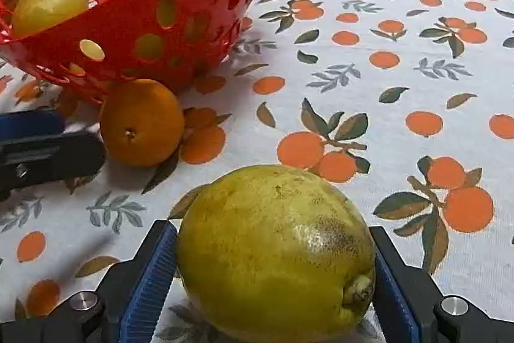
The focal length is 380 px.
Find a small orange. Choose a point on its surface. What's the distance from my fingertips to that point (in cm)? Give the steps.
Where the fingertips would meet: pixel (271, 234), depth ~ 12.9 cm
Small orange: pixel (140, 112), depth ~ 18.0 cm
Forward = object depth - fingertip depth = 18.0 - 12.9 = 5.1 cm
Right of the fingertips ~ -6.4 cm
Down from the fingertips ~ -4.5 cm
Total distance = sqrt(forward**2 + right**2 + down**2) = sqrt(5.1**2 + (-6.4)**2 + (-4.5)**2) = 9.3 cm
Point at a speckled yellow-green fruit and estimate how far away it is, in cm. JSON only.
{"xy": [272, 250], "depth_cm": 8.3}
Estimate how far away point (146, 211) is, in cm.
18.1
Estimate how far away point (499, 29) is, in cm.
25.7
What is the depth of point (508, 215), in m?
0.14
